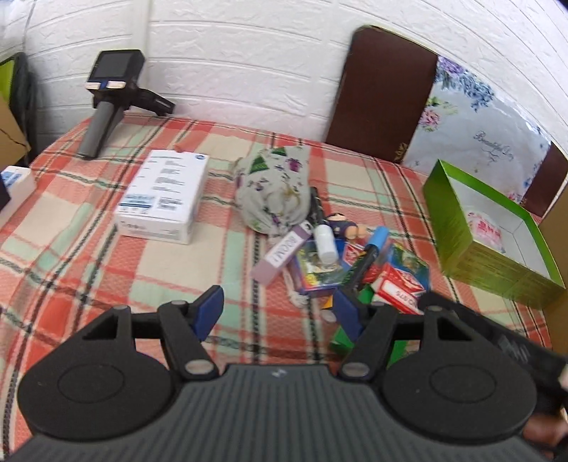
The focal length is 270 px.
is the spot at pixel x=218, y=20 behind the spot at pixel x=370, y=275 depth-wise Yes.
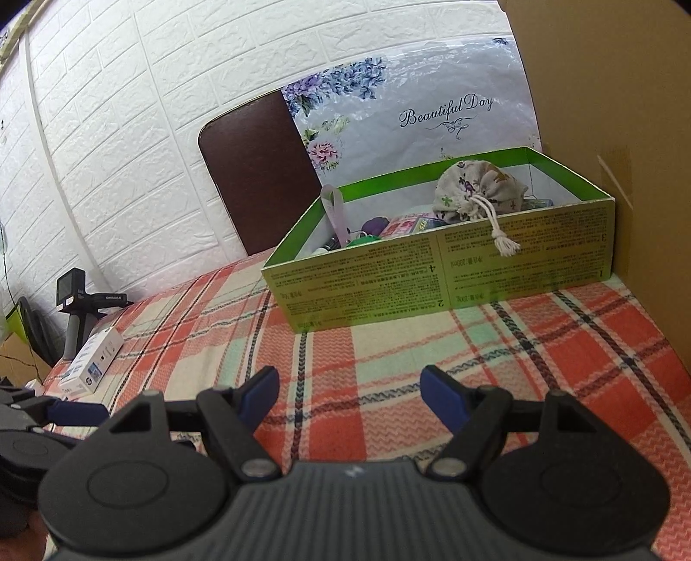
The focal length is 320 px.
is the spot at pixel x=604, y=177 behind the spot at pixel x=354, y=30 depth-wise No.
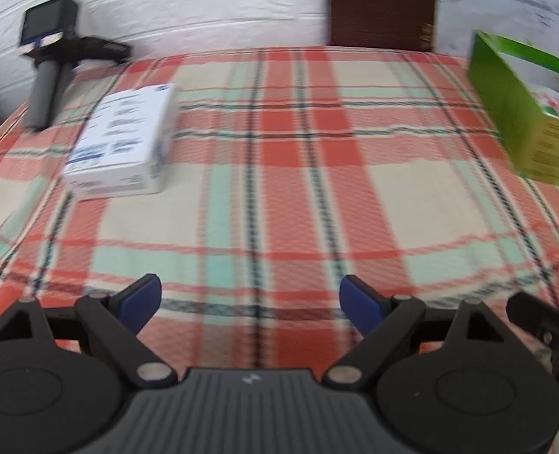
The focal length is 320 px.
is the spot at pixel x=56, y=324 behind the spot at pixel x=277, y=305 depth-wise No.
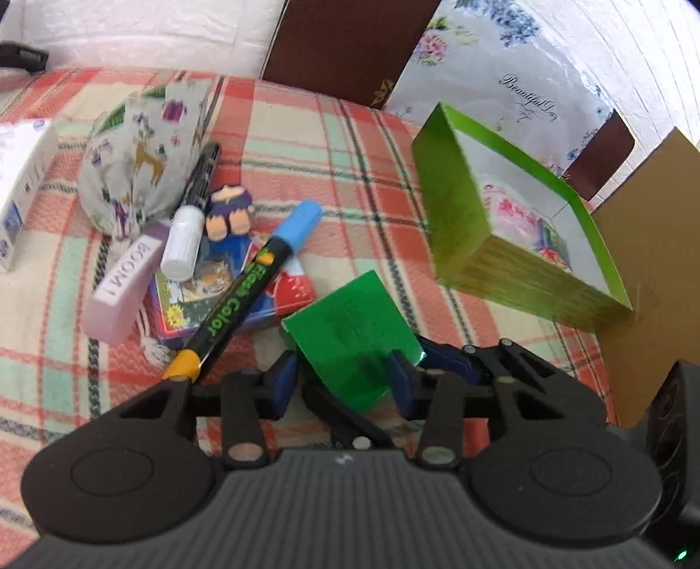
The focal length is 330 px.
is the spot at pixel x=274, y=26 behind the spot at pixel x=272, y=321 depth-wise Yes.
